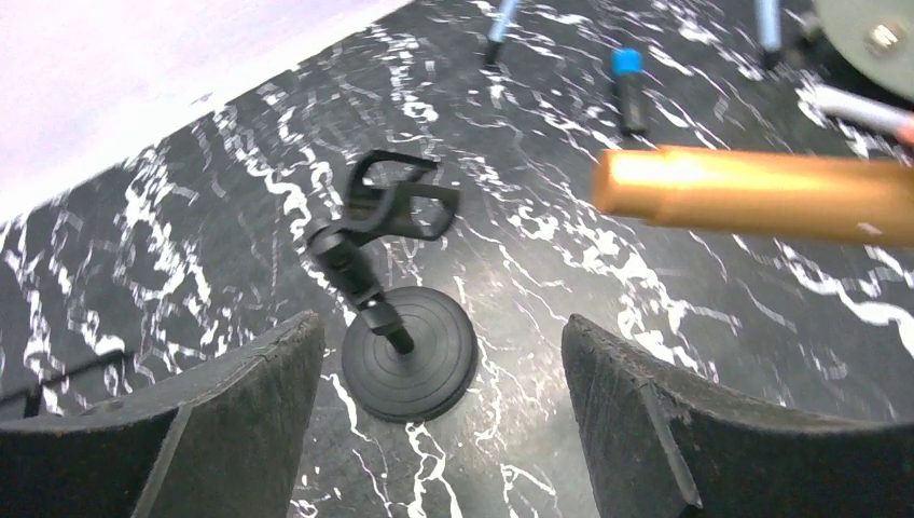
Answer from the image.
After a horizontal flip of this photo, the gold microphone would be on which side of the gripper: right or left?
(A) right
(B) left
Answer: (B) left
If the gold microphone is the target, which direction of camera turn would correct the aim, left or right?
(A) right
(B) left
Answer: (A) right
